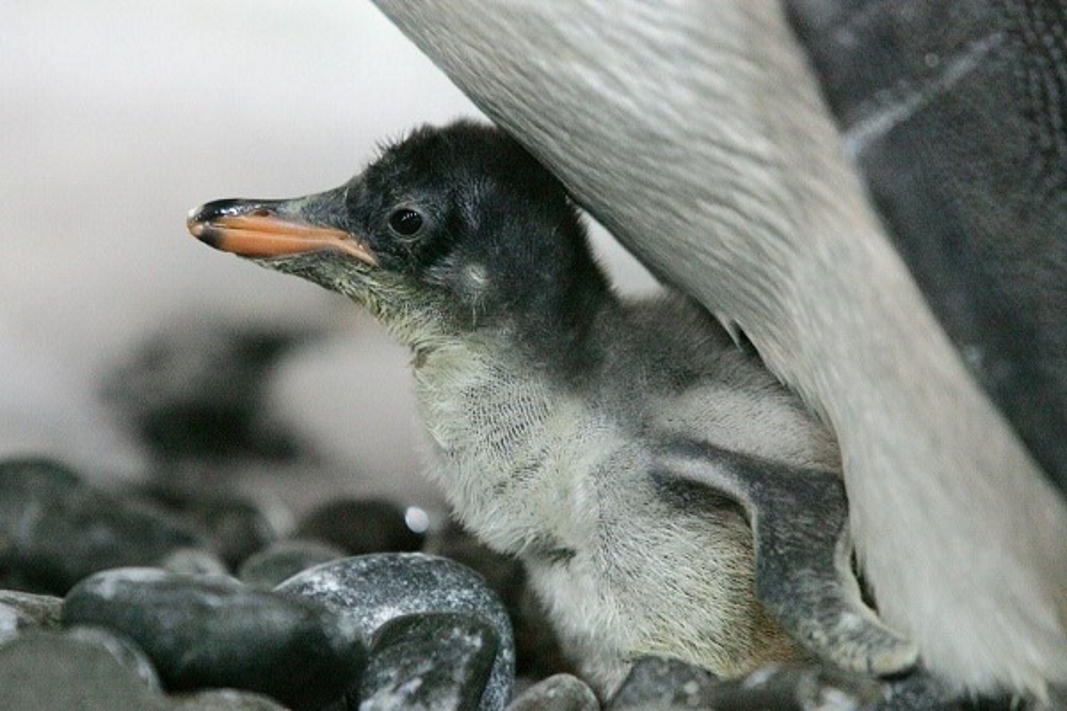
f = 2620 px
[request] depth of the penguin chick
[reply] 60.1 centimeters
